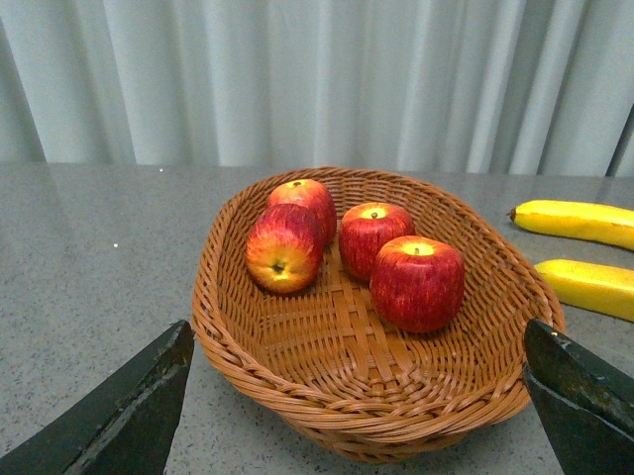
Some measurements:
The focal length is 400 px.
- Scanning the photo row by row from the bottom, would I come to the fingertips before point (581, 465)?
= no
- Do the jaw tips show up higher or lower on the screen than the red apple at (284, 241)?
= lower
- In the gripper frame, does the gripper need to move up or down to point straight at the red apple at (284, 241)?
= down
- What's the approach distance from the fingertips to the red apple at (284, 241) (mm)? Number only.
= 193
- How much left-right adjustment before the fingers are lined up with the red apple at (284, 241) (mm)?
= 33 left
